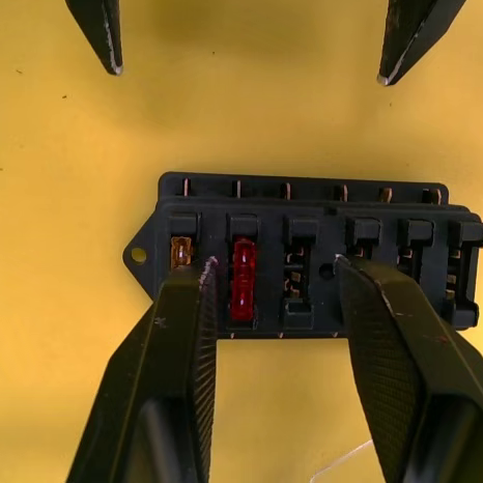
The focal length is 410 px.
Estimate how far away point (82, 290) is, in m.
0.120
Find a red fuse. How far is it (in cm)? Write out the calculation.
Position in the image: (244, 247)
Edge pixels: (241, 320), (245, 238)
Size in pixels = √((245 - 241)² + (320 - 238)²) = 82 px
Physical size ≈ 2.0 cm
Distance from the camera = focal length × physical size / size in pixels = 410 × 2.0 / 82 = 10.0 cm
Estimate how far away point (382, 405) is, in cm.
7.1
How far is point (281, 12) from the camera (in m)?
0.120
